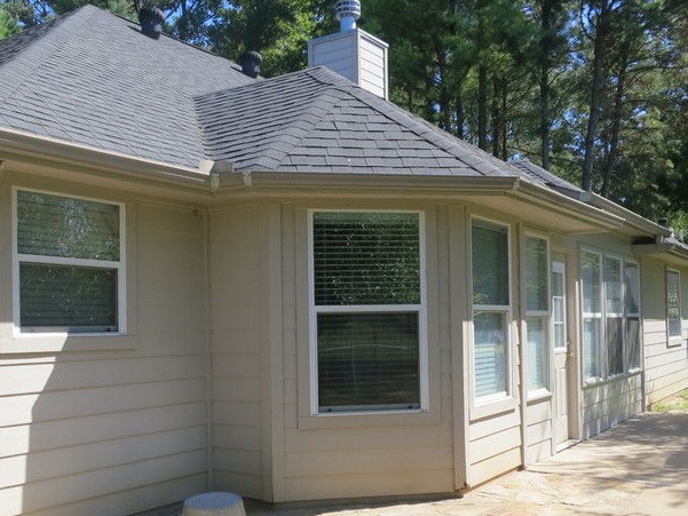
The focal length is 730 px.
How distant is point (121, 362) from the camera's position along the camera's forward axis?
5158 mm

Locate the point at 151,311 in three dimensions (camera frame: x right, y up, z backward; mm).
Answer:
(-1446, -404, -5412)

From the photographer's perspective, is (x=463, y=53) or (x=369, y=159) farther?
(x=463, y=53)

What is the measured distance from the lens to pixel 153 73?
7591 mm

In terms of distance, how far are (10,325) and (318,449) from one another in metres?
2.39

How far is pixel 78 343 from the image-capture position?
191 inches

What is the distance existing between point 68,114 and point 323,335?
2.44 metres

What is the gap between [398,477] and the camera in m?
5.66

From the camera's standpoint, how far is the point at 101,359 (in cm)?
501

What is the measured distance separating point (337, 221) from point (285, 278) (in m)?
0.61

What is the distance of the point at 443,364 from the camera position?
578cm

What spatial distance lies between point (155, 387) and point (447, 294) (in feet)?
7.81

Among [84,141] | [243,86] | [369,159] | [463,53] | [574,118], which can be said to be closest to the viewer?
[84,141]

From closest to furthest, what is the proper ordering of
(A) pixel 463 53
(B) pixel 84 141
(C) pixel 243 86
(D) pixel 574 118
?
1. (B) pixel 84 141
2. (C) pixel 243 86
3. (A) pixel 463 53
4. (D) pixel 574 118

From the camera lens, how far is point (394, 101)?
20080mm

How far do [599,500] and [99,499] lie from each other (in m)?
3.89

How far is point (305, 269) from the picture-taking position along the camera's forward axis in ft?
18.3

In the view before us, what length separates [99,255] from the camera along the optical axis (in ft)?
16.7

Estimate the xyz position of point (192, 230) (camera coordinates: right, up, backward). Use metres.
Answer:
(-1.21, 0.22, -5.83)

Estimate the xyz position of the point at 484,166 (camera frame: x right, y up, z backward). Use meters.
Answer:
(1.08, 0.70, -5.82)

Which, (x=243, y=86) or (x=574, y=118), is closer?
(x=243, y=86)

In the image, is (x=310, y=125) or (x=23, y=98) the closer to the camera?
(x=23, y=98)

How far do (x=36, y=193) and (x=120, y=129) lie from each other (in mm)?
931
